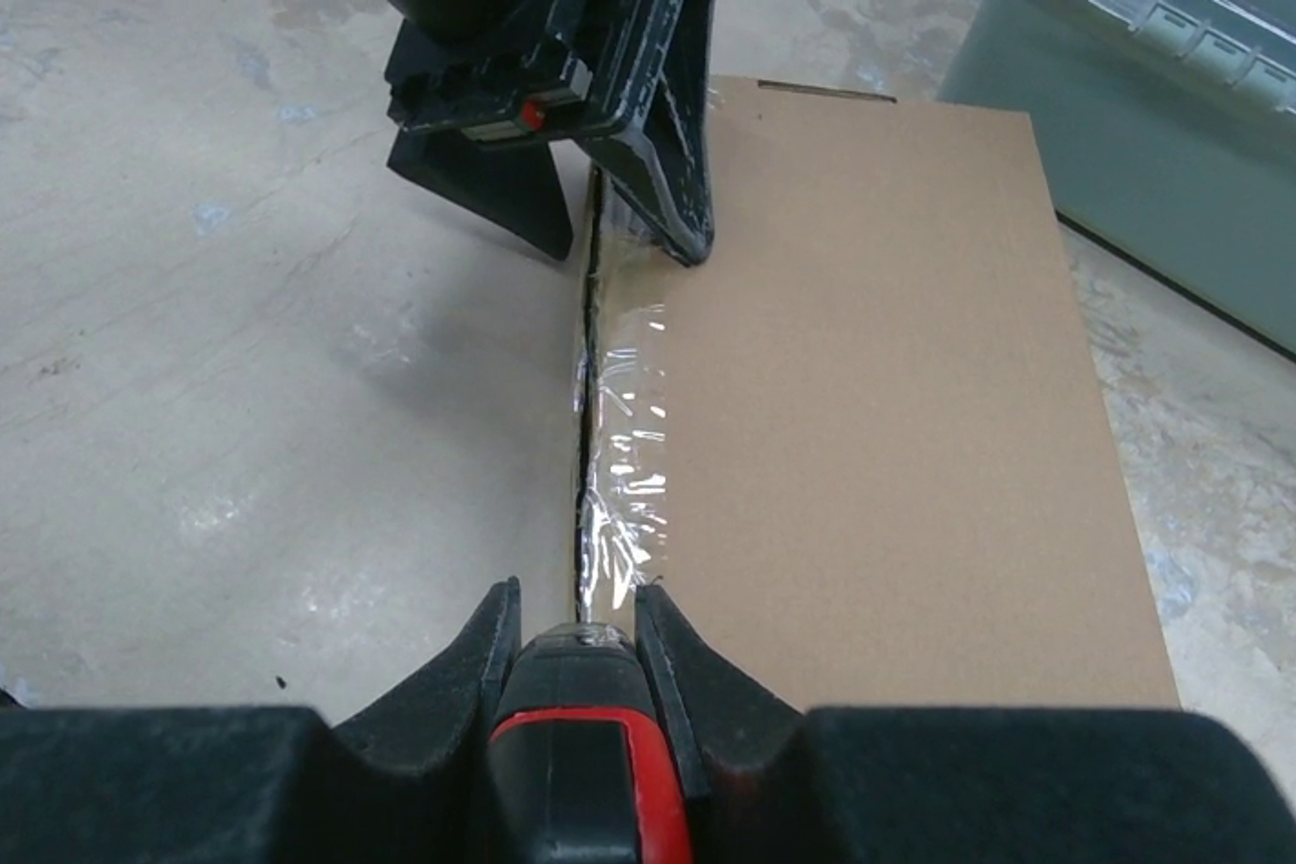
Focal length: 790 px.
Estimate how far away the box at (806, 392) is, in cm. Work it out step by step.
Actual size ≈ 17.3 cm
Edge pixels: (593, 392), (1100, 392)
Size in pixels = 1100 − 593 = 507 px
Depth = focal length × actual size / size in pixels = 790 × 17.3 / 507 = 27.0 cm
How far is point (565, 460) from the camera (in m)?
0.313
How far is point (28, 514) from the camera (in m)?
0.280
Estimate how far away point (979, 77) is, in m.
0.360
